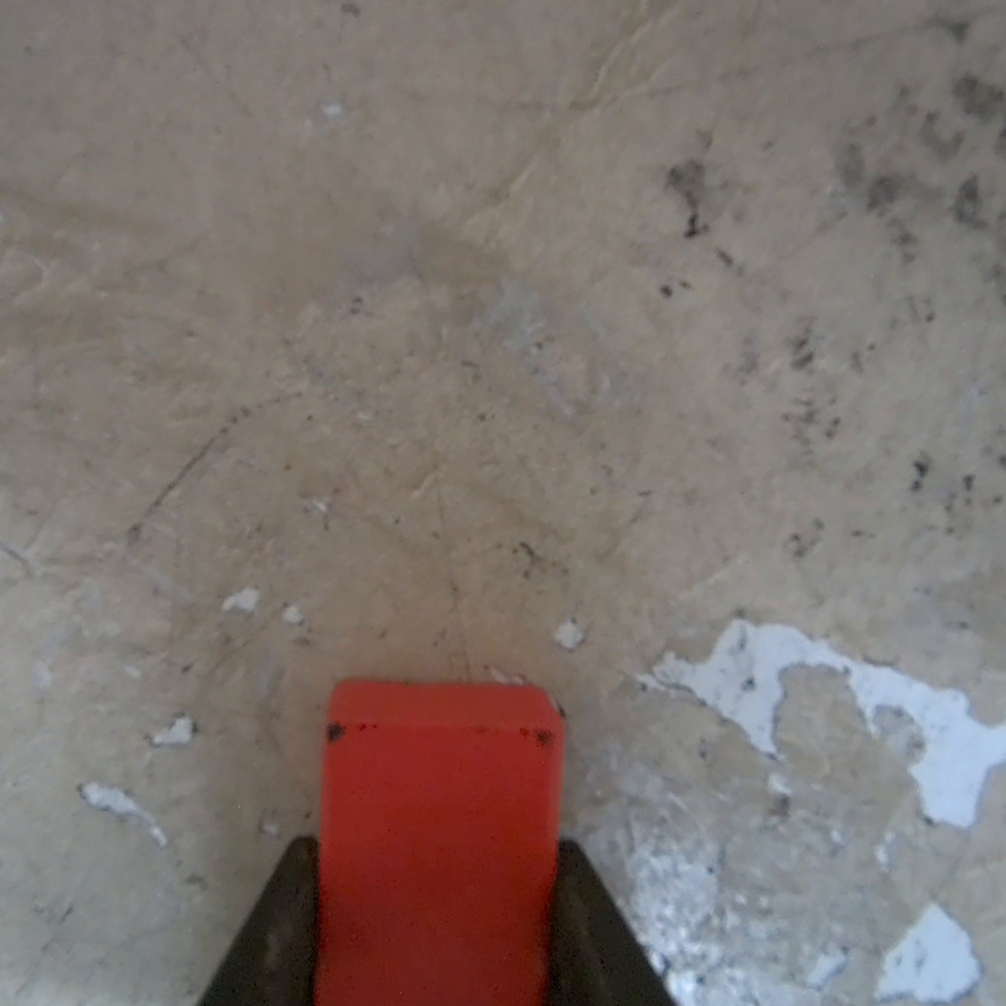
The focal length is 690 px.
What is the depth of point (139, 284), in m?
0.093
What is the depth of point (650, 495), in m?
0.096
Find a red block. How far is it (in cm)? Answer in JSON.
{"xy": [446, 759], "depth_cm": 8.2}
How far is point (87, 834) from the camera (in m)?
0.097
